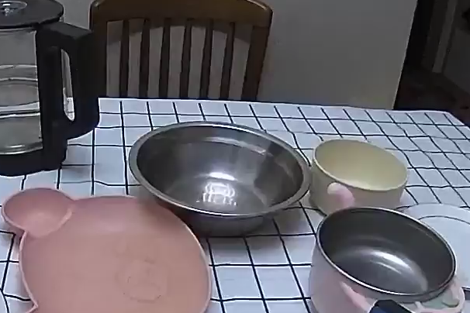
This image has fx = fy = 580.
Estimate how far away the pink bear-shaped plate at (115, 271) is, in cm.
49.2
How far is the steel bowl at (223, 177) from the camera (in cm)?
60.7
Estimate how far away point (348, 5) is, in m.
1.481
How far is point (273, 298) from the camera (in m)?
0.509
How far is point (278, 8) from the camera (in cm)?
146.2
